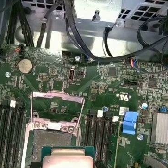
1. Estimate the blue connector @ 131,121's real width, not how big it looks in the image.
about 0.017 m
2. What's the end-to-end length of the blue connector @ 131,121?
about 0.031 m
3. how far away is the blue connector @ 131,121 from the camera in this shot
about 0.251 m
